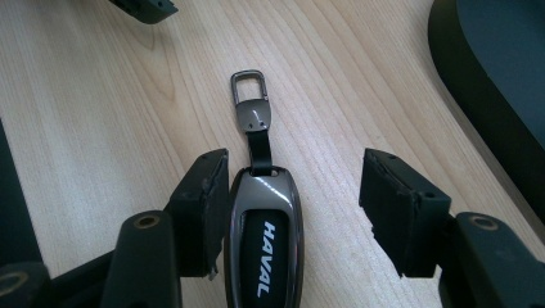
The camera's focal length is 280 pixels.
| the surface at x=443, y=128/the key fob at x=264, y=240 farther from lens | surface at x=443, y=128 |
| the surface at x=212, y=249/the surface at x=365, y=274 farther from lens | surface at x=365, y=274 |
| the surface at x=491, y=80/the surface at x=542, y=99 farther from lens | surface at x=542, y=99 |
| camera depth of the surface at x=121, y=20 (meters) | 0.19 |
| camera range to the surface at x=481, y=95 (meters) | 0.16 |
